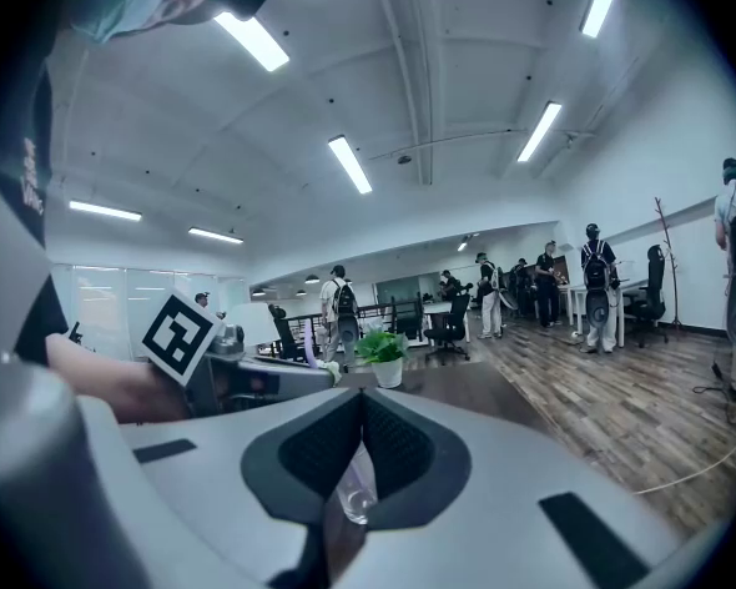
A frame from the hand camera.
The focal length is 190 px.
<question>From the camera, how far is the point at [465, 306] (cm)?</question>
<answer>255.7 centimetres.</answer>
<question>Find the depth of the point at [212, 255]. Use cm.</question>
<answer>409.8 centimetres.</answer>
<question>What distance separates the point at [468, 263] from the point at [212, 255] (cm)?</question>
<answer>676.3 centimetres.</answer>
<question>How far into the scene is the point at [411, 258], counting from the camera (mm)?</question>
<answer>4642 millimetres.</answer>
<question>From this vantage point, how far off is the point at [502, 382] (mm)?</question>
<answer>446 millimetres.</answer>
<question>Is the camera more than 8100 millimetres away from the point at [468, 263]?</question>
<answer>No.</answer>
